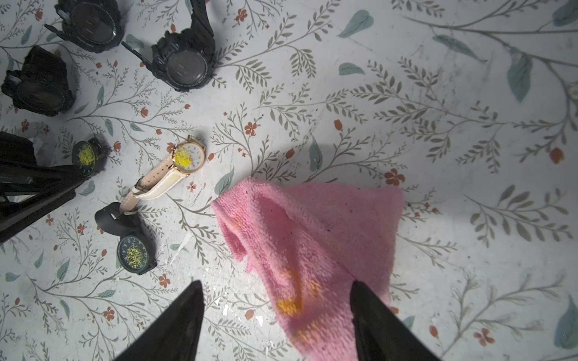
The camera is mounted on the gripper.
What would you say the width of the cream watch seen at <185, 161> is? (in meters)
Approximately 0.027 m
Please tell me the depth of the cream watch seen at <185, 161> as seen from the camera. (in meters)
Approximately 0.201 m
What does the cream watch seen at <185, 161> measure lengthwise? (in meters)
Approximately 0.117 m
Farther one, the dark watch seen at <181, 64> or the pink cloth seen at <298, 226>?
The dark watch
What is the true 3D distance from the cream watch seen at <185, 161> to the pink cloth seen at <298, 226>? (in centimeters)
Approximately 13.1 cm
